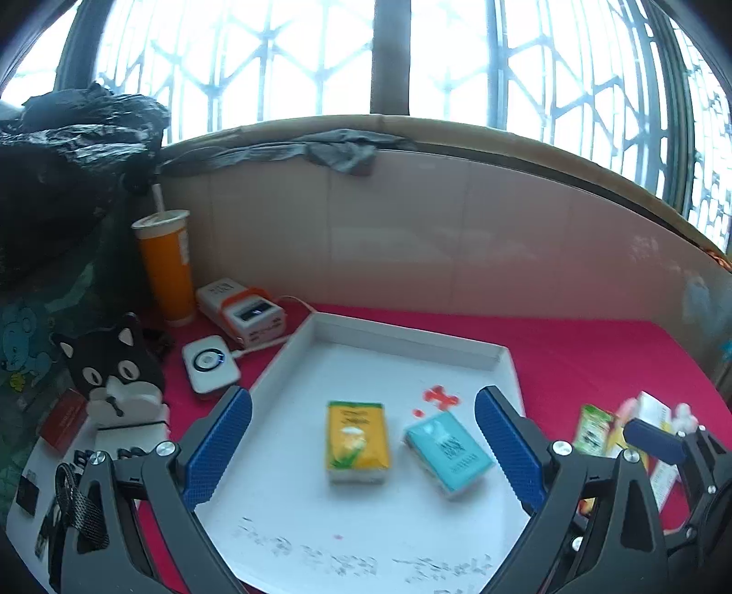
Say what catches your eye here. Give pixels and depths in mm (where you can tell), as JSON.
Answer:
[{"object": "yellow tissue pack", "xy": [357, 441], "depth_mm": 210}, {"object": "power bank", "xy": [242, 311], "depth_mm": 346}, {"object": "white tray", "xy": [406, 336], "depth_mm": 340}, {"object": "black cat holder", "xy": [109, 365]}, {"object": "teal tissue pack", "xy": [449, 451], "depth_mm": 203}, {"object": "orange cup", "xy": [165, 265], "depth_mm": 316}]

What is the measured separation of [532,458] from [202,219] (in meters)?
0.49

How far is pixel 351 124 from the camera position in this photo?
1.103ft

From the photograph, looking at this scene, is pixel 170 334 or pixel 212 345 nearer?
pixel 212 345

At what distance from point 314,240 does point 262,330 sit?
0.15 metres

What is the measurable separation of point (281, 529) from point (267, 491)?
37 millimetres

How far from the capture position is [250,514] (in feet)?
0.55

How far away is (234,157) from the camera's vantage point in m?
0.33

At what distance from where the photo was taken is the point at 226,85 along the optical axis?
0.44 metres

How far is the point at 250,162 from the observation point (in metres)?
0.34

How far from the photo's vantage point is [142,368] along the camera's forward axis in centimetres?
20.9

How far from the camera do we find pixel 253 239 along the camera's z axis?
40.5 cm

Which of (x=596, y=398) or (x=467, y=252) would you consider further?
(x=467, y=252)

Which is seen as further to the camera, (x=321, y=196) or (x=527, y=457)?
(x=321, y=196)

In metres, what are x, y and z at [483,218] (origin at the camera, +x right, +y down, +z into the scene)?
(0.177, -0.132, 0.374)

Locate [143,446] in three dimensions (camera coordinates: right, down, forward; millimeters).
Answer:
(-217, 137, 189)

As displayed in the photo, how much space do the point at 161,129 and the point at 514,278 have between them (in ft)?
2.06

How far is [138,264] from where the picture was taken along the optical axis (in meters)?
0.37
